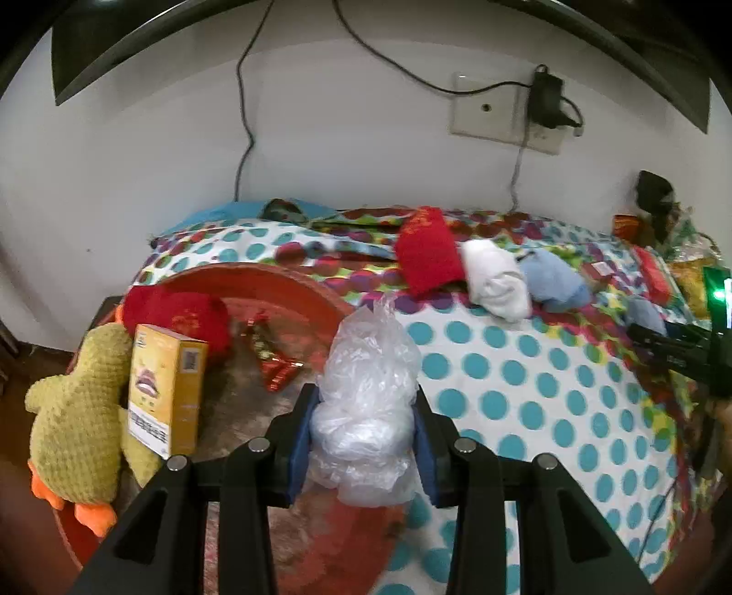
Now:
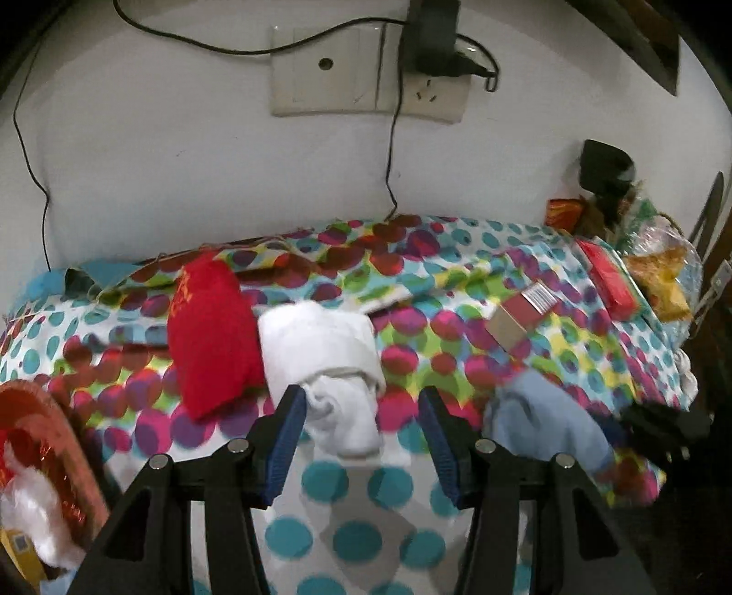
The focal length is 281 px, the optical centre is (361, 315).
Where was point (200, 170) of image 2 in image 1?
[398, 157]
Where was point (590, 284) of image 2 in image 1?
[639, 275]
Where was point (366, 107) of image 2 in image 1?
[505, 139]
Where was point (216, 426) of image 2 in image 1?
[425, 302]
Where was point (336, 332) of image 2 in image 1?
[506, 254]
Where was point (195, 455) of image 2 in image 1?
[414, 316]
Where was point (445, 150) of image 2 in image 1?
[548, 172]
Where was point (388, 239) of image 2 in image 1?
[512, 225]
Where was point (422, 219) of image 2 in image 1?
[531, 217]
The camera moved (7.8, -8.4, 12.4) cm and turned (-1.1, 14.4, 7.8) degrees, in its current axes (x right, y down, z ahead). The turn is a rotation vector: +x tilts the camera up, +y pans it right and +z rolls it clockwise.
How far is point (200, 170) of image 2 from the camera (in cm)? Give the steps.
In image 1: (398, 157)
Lens distortion: too large to triangulate
Estimated depth ≈ 18.7 cm
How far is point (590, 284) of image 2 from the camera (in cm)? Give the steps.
In image 1: (639, 275)
Lens distortion: too large to triangulate
Estimated depth ≈ 23.1 cm
